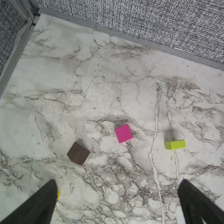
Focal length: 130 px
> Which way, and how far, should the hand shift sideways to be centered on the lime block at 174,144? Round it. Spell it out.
twelve centimetres to the right
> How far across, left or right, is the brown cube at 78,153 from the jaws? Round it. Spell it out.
eight centimetres to the left
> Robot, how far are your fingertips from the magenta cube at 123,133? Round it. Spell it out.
seventeen centimetres
